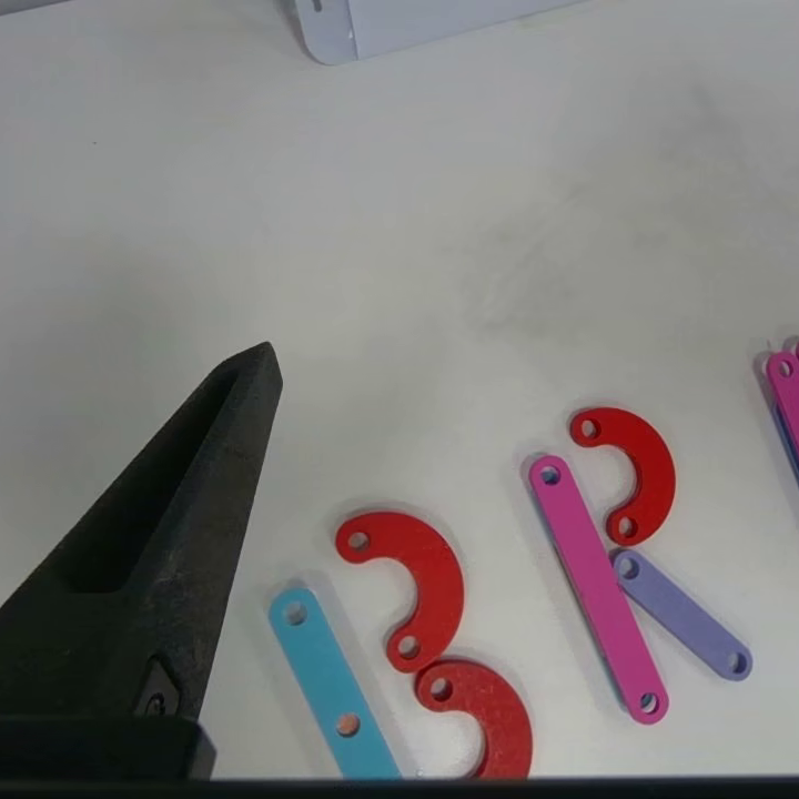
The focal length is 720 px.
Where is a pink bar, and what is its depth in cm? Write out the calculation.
Position in the image: (587, 567)
Opposite edges: (541, 457), (654, 722)
Size in the image = √((654 - 541)² + (722 - 457)²) = 288 px
True size ≈ 13.1 cm
Depth = focal length · true size / size in the image = 720 · 13.1 / 288 = 32.8 cm
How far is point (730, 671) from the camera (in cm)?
34.4
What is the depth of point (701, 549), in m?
0.358
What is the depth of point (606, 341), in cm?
36.9
